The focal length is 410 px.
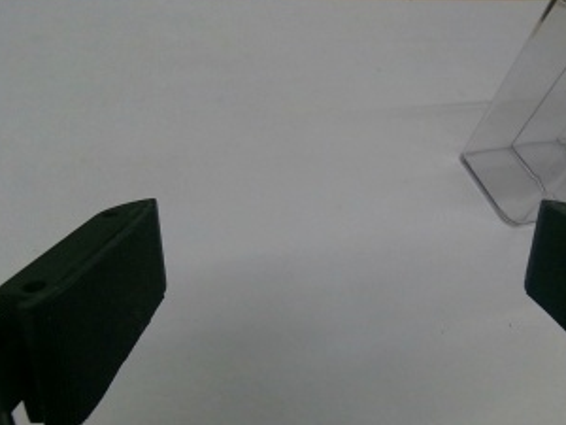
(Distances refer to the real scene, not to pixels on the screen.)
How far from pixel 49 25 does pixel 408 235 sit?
10.40 inches

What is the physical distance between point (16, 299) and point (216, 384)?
0.353ft

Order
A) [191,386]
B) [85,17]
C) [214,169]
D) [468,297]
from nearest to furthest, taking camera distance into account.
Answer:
1. [191,386]
2. [468,297]
3. [214,169]
4. [85,17]

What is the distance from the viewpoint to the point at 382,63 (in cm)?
30.5

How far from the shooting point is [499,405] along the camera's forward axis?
0.161m

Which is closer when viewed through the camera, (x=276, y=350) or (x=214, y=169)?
(x=276, y=350)

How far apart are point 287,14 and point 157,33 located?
10.5 centimetres

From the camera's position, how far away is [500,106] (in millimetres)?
220

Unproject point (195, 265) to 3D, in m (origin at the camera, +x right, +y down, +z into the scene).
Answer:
(-0.038, 0.023, 0.184)

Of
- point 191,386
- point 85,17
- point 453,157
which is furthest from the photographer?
point 85,17

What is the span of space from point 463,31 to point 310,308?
30.9cm

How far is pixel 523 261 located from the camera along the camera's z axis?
0.205 metres

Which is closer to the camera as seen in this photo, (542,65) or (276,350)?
(276,350)

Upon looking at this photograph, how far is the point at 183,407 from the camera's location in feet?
0.493

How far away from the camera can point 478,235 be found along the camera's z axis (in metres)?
0.213

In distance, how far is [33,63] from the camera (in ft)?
0.831

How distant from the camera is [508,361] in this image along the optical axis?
0.172 meters

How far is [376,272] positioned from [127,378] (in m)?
0.113

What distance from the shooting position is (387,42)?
32.4 cm

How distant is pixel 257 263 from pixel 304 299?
27 mm

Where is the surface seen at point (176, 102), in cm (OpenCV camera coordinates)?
(-6.3, -6.6, 25.0)

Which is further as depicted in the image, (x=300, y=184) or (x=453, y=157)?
(x=453, y=157)

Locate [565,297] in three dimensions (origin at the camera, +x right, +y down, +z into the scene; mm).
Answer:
(58, 18, 79)
